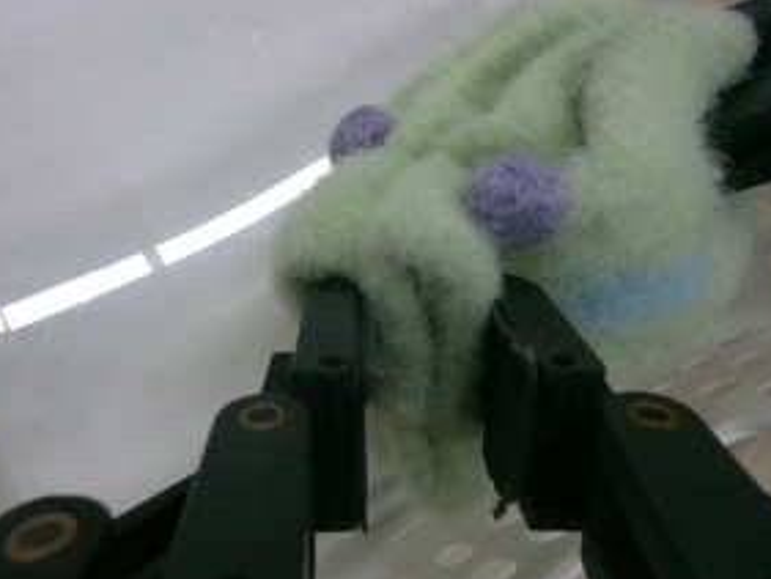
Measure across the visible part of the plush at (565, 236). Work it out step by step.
Physical size ≈ 6.9 cm
Endpoints: (427, 66), (660, 353)
Size in pixels = √((660 - 427)² + (353 - 66)²) = 370 px
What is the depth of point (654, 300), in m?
0.094
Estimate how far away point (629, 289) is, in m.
0.093
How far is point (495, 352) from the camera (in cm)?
8.4
